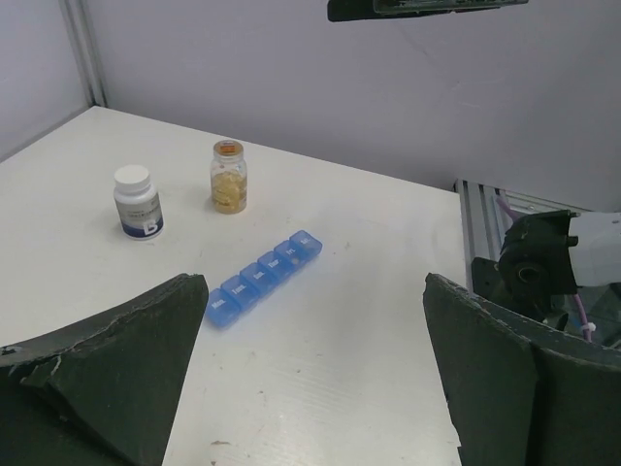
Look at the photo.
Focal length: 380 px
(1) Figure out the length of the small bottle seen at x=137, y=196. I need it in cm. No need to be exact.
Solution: ~9cm
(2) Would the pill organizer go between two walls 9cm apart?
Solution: yep
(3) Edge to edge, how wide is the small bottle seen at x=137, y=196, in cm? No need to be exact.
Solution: ~5cm
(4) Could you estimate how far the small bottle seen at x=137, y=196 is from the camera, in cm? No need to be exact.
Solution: ~45cm
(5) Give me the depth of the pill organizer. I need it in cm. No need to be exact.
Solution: ~42cm
